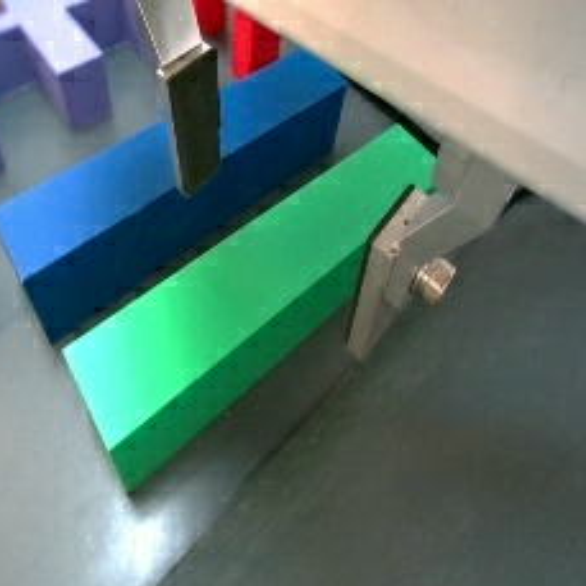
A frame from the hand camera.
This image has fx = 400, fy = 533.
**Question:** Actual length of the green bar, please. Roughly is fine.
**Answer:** 20 cm

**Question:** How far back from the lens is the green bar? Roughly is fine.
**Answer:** 15 cm

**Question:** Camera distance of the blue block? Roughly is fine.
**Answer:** 17 cm

